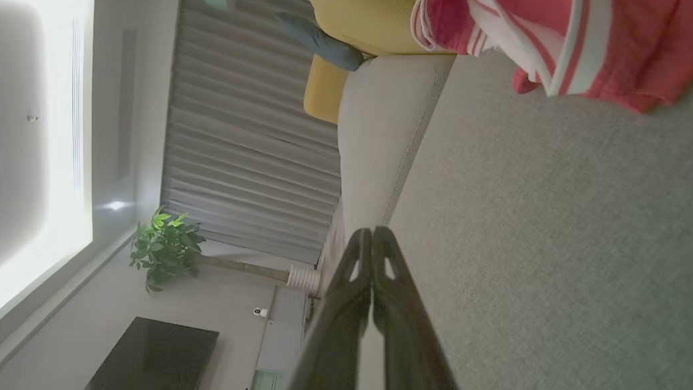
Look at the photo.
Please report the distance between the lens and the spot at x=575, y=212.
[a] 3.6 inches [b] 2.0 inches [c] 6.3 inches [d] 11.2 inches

c

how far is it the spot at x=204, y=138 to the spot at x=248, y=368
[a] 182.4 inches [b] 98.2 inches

b

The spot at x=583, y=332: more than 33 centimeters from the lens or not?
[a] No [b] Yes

a

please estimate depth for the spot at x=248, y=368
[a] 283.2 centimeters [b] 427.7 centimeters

a

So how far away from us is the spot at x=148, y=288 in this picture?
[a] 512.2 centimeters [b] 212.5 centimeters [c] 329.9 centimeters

c

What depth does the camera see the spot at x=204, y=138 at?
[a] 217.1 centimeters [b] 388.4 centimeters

b

